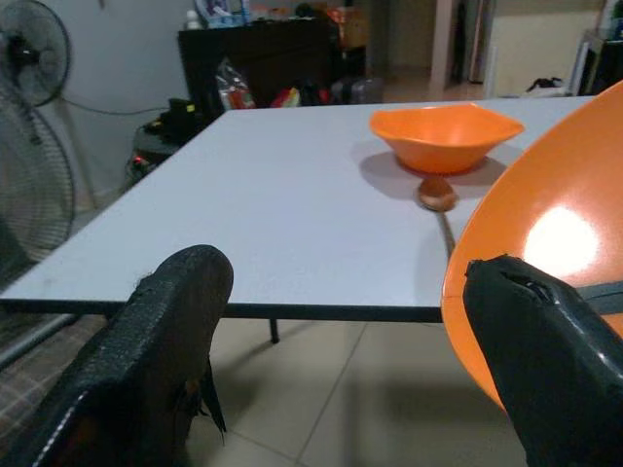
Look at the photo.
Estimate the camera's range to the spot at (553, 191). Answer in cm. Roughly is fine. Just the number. 26
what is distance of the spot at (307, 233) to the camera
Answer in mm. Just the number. 410
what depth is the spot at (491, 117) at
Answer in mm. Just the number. 534
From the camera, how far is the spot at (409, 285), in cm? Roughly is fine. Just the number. 32
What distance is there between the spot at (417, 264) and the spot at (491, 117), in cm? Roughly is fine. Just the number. 30
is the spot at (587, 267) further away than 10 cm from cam yes
